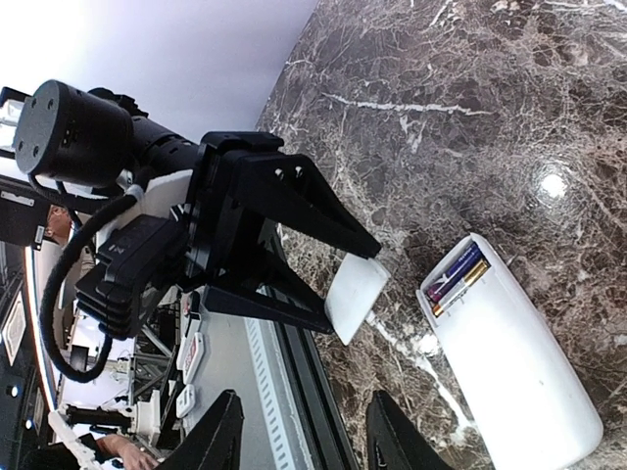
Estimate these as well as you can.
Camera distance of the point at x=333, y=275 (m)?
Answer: Somewhere near 0.31 meters.
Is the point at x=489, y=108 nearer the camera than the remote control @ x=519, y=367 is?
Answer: No.
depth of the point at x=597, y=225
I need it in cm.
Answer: 12 centimeters from the camera.
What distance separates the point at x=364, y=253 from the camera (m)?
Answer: 0.16 meters from the camera.
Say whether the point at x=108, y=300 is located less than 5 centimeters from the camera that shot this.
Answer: No.
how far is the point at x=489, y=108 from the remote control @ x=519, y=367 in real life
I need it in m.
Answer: My estimate is 0.16 meters.
